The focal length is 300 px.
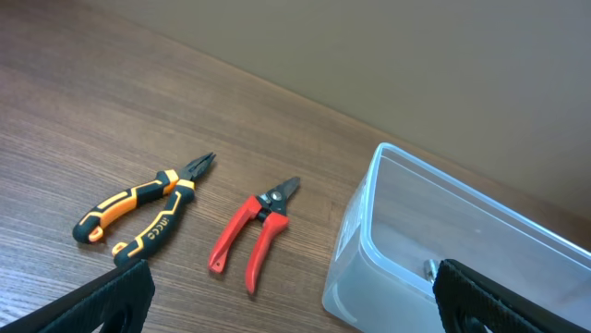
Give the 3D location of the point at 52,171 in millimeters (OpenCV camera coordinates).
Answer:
(-219, 4, 266)

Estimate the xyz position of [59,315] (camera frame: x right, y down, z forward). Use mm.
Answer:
(-48, 30, 60)

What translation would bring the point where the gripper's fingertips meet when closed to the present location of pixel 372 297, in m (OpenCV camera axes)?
(0.059, 0.065, 0.131)

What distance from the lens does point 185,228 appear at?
0.911 feet

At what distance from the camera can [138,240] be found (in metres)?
0.232

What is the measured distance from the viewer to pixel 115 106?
367 mm

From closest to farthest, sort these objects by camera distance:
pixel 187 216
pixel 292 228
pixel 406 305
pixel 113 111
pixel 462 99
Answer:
pixel 406 305 → pixel 187 216 → pixel 292 228 → pixel 113 111 → pixel 462 99

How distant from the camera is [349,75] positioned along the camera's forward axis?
1.926ft

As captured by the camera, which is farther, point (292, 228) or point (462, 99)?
point (462, 99)

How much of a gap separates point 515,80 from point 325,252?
20.31 inches

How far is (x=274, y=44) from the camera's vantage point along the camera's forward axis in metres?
0.568

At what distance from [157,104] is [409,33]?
438 mm

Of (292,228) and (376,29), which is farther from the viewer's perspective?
(376,29)

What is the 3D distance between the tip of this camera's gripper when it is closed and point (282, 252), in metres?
0.212

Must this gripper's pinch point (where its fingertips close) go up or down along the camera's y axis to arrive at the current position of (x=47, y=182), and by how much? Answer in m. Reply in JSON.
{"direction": "up", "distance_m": 0.020}

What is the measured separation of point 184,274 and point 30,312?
0.095 meters

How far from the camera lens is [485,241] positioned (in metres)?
0.367

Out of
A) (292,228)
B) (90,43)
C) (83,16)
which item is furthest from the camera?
(83,16)

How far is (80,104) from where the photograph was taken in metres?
0.346

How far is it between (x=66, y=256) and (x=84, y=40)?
382mm

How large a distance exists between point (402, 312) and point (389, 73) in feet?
1.535

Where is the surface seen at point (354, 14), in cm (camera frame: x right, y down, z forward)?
(10.1, -26.8, 52.3)

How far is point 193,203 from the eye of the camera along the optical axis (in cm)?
30.3

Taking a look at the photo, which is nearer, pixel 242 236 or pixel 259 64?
pixel 242 236

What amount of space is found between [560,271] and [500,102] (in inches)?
13.82

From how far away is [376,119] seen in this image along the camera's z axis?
2.084ft

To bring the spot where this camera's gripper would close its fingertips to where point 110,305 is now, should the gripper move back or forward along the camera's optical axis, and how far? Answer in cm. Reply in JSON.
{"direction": "back", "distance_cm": 2.1}
